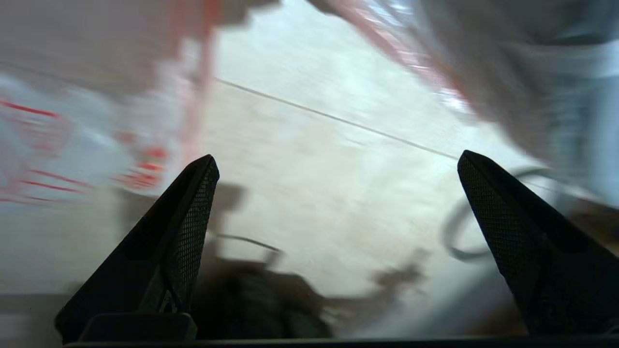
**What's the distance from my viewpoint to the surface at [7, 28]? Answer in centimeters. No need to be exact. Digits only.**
24

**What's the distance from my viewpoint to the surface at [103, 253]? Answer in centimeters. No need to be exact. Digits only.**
42

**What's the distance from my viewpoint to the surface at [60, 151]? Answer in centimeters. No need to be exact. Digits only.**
31

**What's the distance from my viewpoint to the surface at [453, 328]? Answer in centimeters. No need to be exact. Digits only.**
88

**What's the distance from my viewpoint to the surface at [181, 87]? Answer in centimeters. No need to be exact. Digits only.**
30

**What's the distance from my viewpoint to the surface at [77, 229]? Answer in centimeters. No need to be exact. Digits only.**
38

